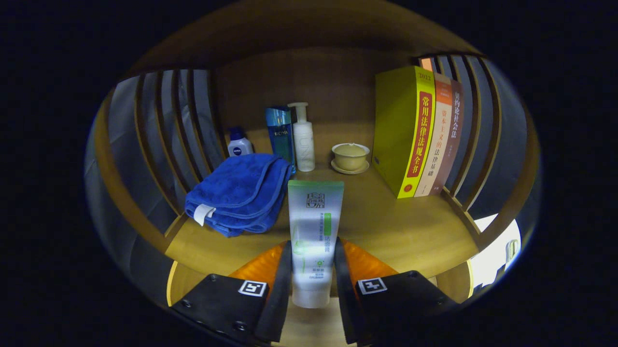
**Estimate how far from the lens the wooden countertop seen at 386,227 is.
[a] 42 centimeters [b] 30 centimeters [c] 21 centimeters**
c

**Does the small white bottle seen at 239,144 appear deeper in the image than the folded blue towel seen at 238,192?
[a] No [b] Yes**
b

**Checking: how far is the surface at 231,259 from my camera right now?
[a] 10 centimeters [b] 30 centimeters [c] 17 centimeters [d] 50 centimeters**
c

**I'd like the distance from the camera to the blue bottle seen at 280,132.
[a] 101 centimeters [b] 55 centimeters [c] 30 centimeters [d] 184 centimeters**
c

**the surface at 221,185 vs the saucer seen at 346,172, which is further away
[a] the saucer seen at 346,172 [b] the surface at 221,185**
a

**What depth does the camera see the white pump bottle seen at 302,140 at?
[a] 33 centimeters [b] 19 centimeters**
a

**Report the depth value at the surface at 239,197.
[a] 21 centimeters [b] 3 centimeters [c] 11 centimeters [d] 6 centimeters**
a

**How far from the surface at 316,138 is the folded blue towel seen at 238,192?
[a] 45 centimeters [b] 24 centimeters**
b

